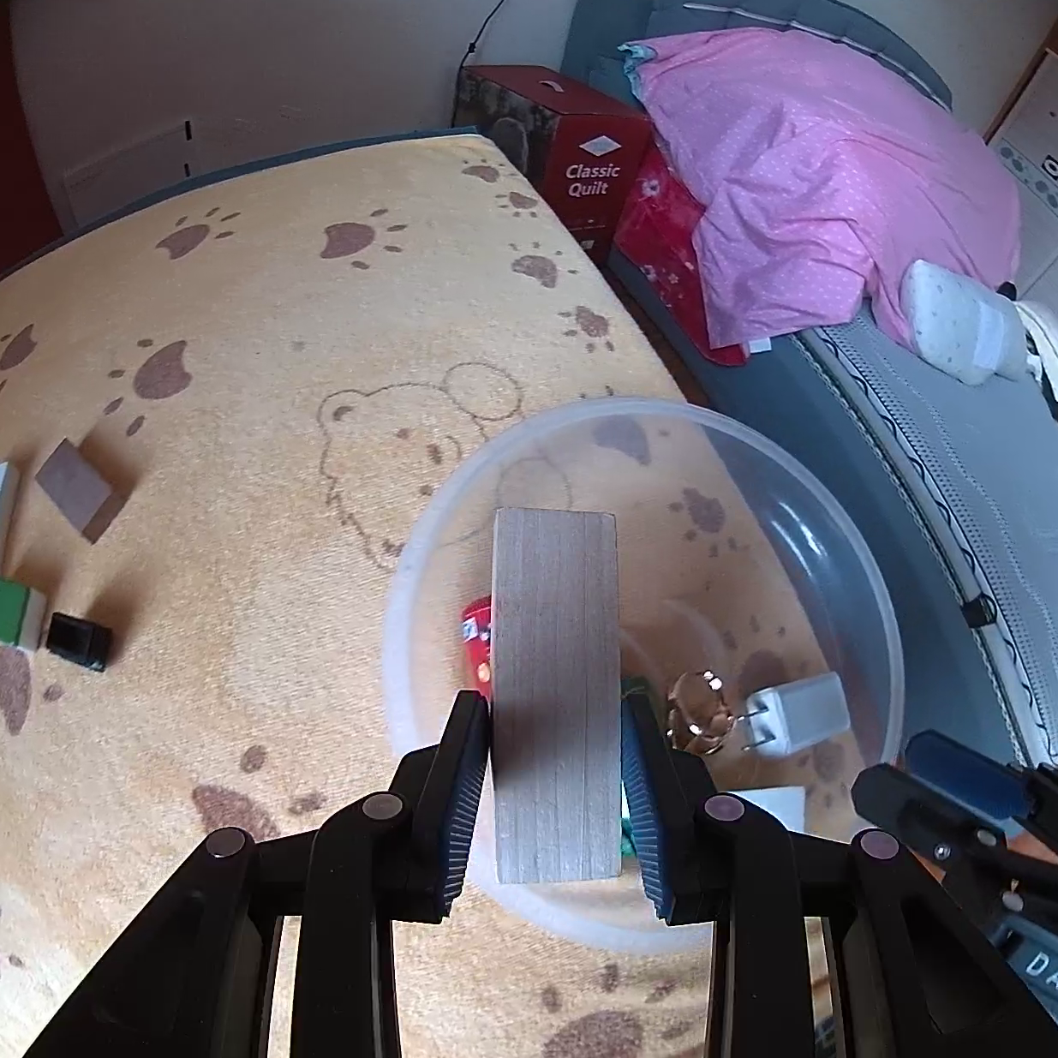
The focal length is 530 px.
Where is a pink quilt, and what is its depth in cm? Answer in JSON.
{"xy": [827, 172], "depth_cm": 68.9}
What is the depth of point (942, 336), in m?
0.841
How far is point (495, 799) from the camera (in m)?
0.110
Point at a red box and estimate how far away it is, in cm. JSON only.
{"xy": [570, 137], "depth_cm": 88.4}
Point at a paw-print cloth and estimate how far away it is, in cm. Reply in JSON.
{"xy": [279, 354], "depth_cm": 23.3}
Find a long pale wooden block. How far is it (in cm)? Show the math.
Location: (555, 578)
Endpoints: (493, 695), (619, 695)
Apparent span = 619 - 493 = 126 px
Real span: about 2.9 cm
Depth = focal length * real span / apparent span = 530 * 2.9 / 126 = 12.2 cm
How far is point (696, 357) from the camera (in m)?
1.181
